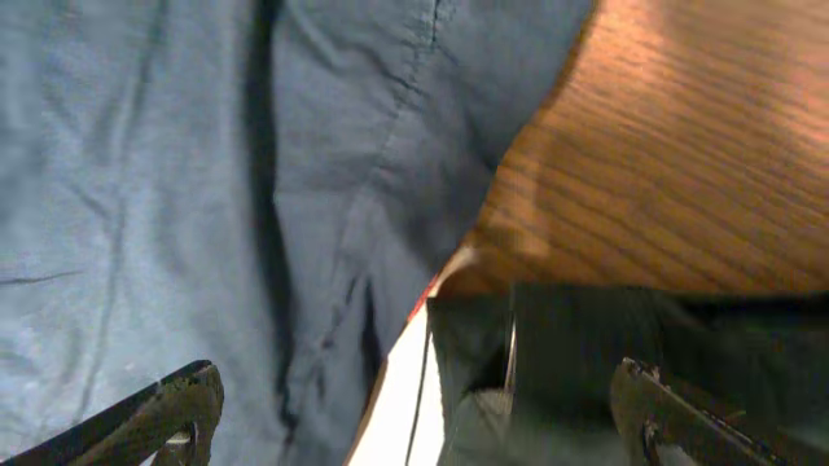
move needed by the fingertips to reach the navy garment at (254,143), gripper frame
Left by 2.6 inches, up by 1.2 inches, forward by 3.8 inches.
teleop check: sideways distance from claw to the cloth at (744,344)?
Right by 5.2 inches.
Tell me the along-axis distance from the gripper's tips to the cloth at (744,344).
Roughly 2.4 inches.
